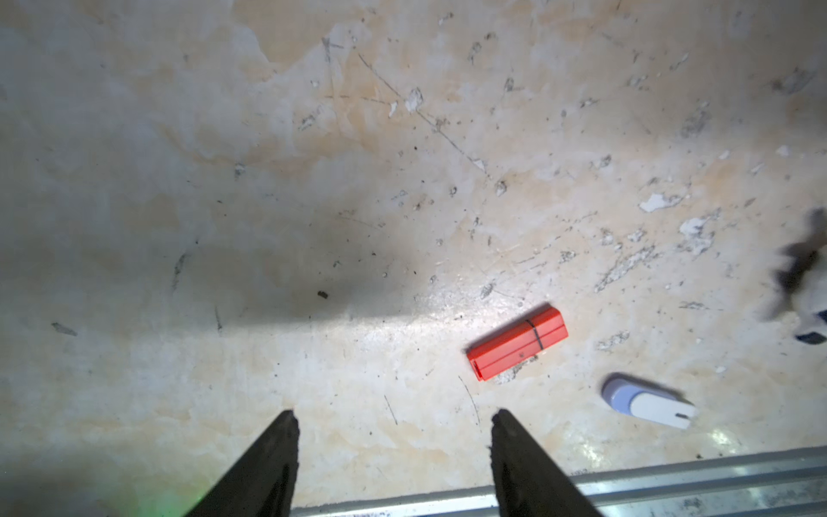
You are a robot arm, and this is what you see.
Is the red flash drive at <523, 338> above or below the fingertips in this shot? The red flash drive at <523, 338> appears above the fingertips in the shot.
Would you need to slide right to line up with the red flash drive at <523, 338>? Yes.
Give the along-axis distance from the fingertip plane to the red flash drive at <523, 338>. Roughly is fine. About 0.06m, forward only.
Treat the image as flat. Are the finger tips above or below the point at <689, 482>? The finger tips appear above the point at <689, 482> in the image.
